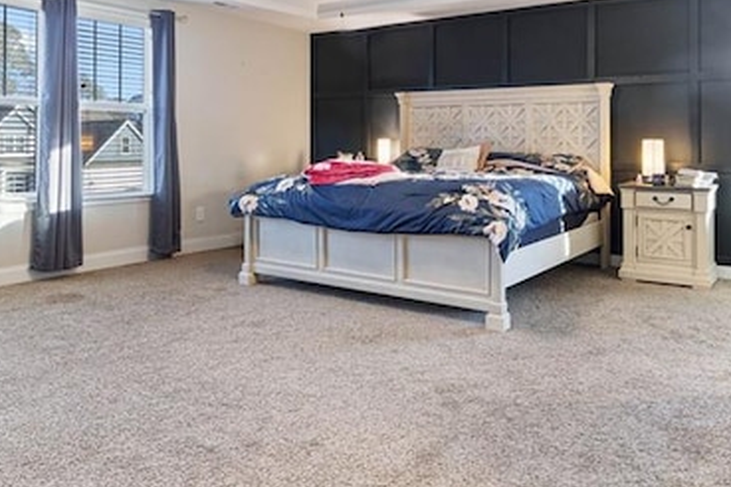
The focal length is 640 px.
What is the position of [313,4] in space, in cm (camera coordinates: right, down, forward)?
(-53, -248, 644)

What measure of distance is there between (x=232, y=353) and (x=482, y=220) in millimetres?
1570

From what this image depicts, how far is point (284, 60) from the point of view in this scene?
7.20 meters

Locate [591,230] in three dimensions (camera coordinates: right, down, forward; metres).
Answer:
(1.88, -0.11, 5.22)

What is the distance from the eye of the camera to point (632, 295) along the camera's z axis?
4533mm

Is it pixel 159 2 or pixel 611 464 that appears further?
pixel 159 2

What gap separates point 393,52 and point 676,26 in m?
2.91

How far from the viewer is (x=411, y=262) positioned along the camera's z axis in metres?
4.19

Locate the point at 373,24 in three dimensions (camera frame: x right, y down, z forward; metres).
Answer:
(0.09, -2.43, 6.87)

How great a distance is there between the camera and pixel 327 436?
2476mm

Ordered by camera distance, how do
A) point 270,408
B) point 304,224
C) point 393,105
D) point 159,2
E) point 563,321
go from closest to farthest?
point 270,408, point 563,321, point 304,224, point 159,2, point 393,105

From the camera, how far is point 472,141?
6.29 metres

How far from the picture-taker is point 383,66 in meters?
6.92

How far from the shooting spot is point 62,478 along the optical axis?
7.31 feet

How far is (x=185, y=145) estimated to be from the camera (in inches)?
246

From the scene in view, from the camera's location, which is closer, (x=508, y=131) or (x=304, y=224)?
(x=304, y=224)

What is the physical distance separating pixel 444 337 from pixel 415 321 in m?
0.35

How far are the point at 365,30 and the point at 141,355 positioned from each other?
4797 millimetres

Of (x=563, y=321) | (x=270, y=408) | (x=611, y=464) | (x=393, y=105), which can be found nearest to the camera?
(x=611, y=464)

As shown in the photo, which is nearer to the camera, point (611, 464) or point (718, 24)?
point (611, 464)

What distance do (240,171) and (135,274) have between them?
1.79m

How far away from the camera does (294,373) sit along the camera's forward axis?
3.14m

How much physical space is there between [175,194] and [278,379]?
3.47 meters
